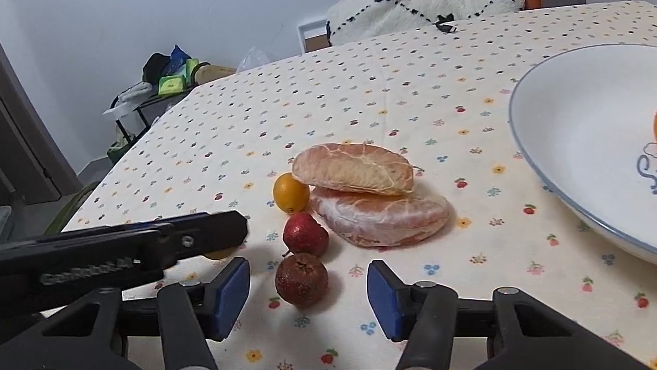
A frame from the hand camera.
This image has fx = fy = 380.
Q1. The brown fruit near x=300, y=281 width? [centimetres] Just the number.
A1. 2.5

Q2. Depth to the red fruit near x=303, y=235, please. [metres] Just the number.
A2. 0.197

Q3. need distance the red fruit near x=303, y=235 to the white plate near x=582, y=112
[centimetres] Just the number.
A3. 19.6

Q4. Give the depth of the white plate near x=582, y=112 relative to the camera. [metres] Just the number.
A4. 0.201

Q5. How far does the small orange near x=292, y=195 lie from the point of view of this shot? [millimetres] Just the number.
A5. 234

